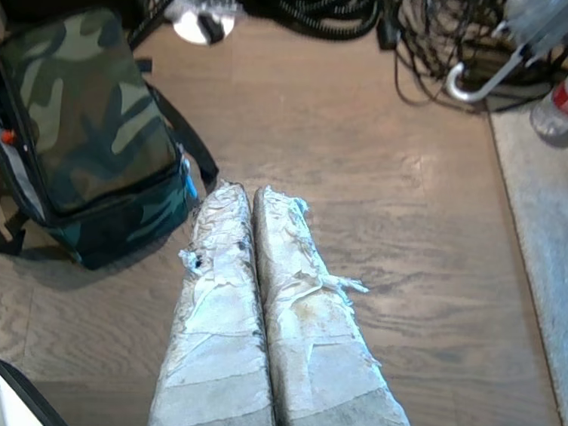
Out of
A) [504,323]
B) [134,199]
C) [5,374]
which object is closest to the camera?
[5,374]

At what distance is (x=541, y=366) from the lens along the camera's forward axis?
766 millimetres

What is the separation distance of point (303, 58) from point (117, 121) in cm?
43.4

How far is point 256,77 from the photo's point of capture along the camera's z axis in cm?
89.9

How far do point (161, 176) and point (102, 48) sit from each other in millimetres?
217

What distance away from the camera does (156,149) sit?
616mm

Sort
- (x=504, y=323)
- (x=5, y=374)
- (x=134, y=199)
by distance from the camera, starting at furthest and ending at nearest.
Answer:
1. (x=504, y=323)
2. (x=134, y=199)
3. (x=5, y=374)

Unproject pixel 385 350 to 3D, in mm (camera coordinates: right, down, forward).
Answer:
(146, 201, 732)

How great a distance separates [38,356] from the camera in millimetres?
647

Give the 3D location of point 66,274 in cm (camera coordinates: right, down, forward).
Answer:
(-33.1, 9.4, 70.0)

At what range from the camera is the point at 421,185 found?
0.853 m

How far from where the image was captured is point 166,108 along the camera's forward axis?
82.2 centimetres

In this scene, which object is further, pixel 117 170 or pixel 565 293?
pixel 565 293

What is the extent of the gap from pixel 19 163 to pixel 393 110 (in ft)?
2.068

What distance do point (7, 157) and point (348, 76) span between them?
607 mm

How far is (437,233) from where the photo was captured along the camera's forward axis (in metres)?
0.821

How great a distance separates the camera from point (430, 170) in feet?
2.846

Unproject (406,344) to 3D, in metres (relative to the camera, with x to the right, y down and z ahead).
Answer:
(0.176, 0.194, 0.741)

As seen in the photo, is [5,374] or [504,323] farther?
[504,323]

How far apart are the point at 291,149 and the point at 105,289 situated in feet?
1.269

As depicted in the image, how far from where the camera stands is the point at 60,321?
2.202ft

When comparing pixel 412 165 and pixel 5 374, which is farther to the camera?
pixel 412 165

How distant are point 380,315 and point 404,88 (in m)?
0.426
